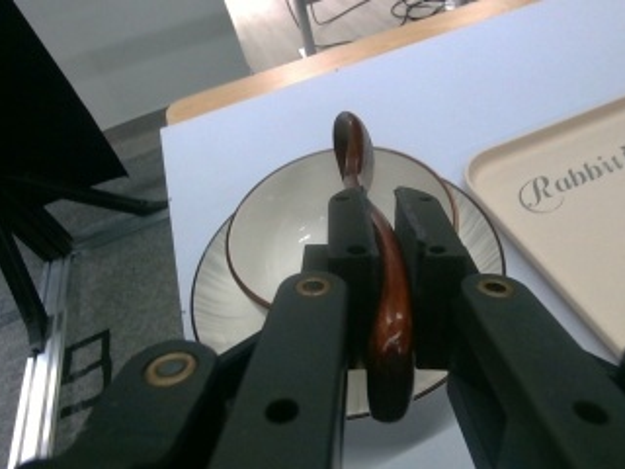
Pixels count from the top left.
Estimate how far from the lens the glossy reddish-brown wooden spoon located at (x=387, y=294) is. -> About 8.7cm.
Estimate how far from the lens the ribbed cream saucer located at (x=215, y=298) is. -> About 26.0cm.
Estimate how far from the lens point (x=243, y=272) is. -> About 21.8cm.
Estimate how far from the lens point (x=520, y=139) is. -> About 31.4cm.
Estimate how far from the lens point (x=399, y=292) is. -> About 8.7cm.
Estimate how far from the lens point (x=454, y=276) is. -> About 8.2cm.
